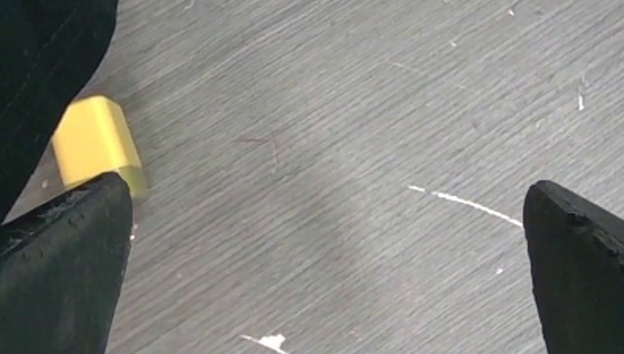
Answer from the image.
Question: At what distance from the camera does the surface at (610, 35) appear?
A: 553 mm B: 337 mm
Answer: B

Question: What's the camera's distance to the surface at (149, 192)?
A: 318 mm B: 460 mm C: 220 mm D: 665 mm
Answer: A

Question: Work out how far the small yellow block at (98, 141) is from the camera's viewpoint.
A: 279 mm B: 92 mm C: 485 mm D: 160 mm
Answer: A

